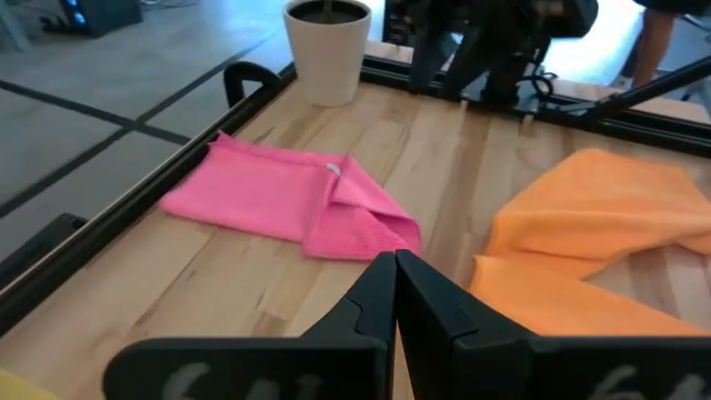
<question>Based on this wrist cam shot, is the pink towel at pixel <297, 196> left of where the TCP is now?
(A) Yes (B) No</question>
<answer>(A) Yes</answer>
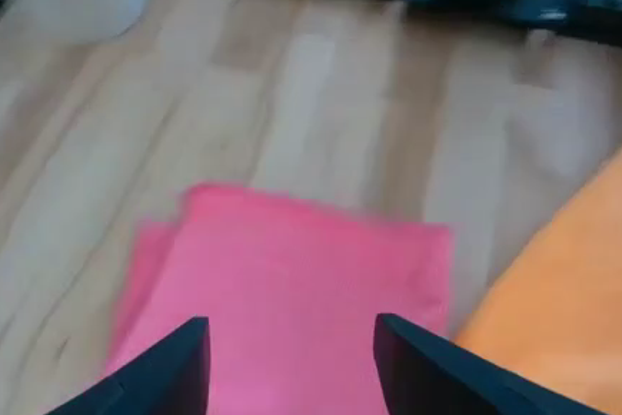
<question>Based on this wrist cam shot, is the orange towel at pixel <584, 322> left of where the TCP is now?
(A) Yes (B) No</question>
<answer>(B) No</answer>
